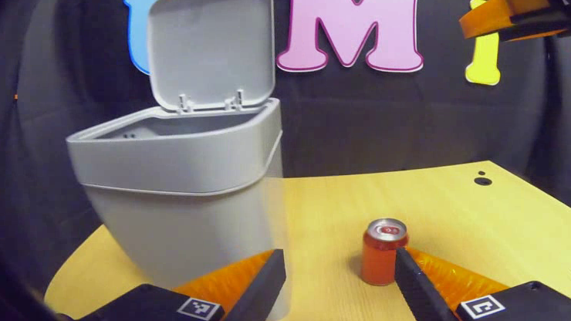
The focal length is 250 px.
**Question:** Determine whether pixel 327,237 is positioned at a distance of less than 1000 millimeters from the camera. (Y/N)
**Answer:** Y

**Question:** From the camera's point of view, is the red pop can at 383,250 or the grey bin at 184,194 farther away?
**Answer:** The farther one is the red pop can.

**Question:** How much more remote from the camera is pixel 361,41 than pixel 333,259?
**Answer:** by 84 millimeters

